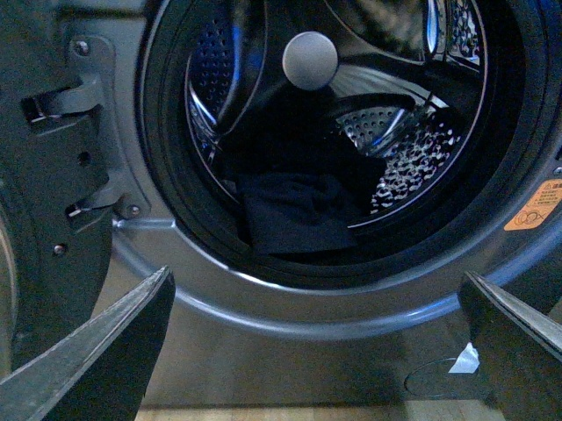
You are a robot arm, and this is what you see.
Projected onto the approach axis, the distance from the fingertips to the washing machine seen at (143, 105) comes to 21.1 cm.
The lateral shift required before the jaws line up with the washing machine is 12.1 cm left.
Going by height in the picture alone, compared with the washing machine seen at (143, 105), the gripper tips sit lower.
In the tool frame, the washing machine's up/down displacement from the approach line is 0.3 cm up.
